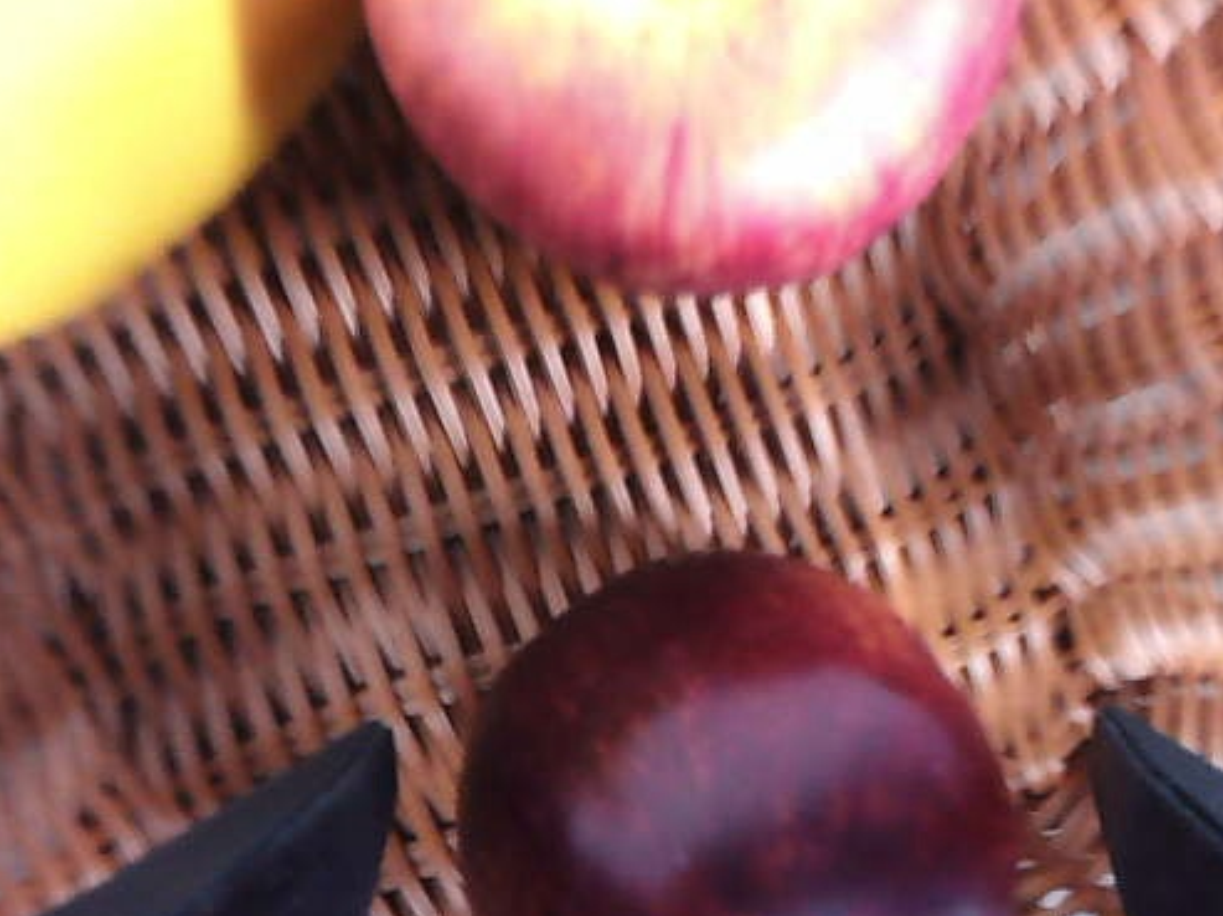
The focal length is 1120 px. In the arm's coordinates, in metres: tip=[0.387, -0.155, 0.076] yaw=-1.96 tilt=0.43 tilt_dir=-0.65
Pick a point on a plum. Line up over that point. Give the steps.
Plum: pixel (742, 812)
Where the gripper would land: (757, 746)
Offset right in the image ≈ -0.003 m
Offset up in the image ≈ -0.003 m
Image right, in the arm's axes = (cos(yaw), sin(yaw)) = (cos(-1.96), sin(-1.96)) = (-0.379, -0.925)
Image up, in the arm's axes = (-sin(yaw), cos(yaw)) = (0.925, -0.379)
Move = offset right * image right + offset up * image up = -0.003 * (-0.379, -0.925) + (-0.003) * (0.925, -0.379) = (-0.002, 0.004) m
Target = tip + move = (0.387, -0.155) + (-0.002, 0.004) = (0.385, -0.151) m
Length of the move = sqrt((-0.002)^2 + 0.004^2) = 0.004 m
Lined up already (within 0.02 m)? 0.004 < 0.02, so yes
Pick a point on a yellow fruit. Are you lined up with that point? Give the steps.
Yellow fruit: pixel (85, 93)
Where the gripper would land: (757, 746)
Offset right in the image ≈ -0.063 m
Offset up in the image ≈ 0.065 m
Image right, in the arm's axes = (cos(yaw), sin(yaw)) = (cos(-1.96), sin(-1.96)) = (-0.379, -0.925)
Image up, in the arm's axes = (-sin(yaw), cos(yaw)) = (0.925, -0.379)
Move = offset right * image right + offset up * image up = -0.063 * (-0.379, -0.925) + 0.065 * (0.925, -0.379) = (0.084, 0.034) m
Target = tip + move = (0.387, -0.155) + (0.084, 0.034) = (0.471, -0.121) m
Length of the move = sqrt(0.084^2 + 0.034^2) = 0.091 m
Lined up (within 0.02 m)? 0.091 >= 0.02, so no
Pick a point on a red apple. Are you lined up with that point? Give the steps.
Red apple: pixel (695, 65)
Where the gripper would land: (757, 746)
Offset right in the image ≈ -0.007 m
Offset up in the image ≈ 0.065 m
Image right, in the arm's axes = (cos(yaw), sin(yaw)) = (cos(-1.96), sin(-1.96)) = (-0.379, -0.925)
Image up, in the arm's axes = (-sin(yaw), cos(yaw)) = (0.925, -0.379)
Move = offset right * image right + offset up * image up = -0.007 * (-0.379, -0.925) + 0.065 * (0.925, -0.379) = (0.063, -0.018) m
Target = tip + move = (0.387, -0.155) + (0.063, -0.018) = (0.450, -0.173) m
Length of the move = sqrt(0.063^2 + (-0.018)^2) = 0.066 m
Lined up (within 0.02 m)? 0.066 >= 0.02, so no
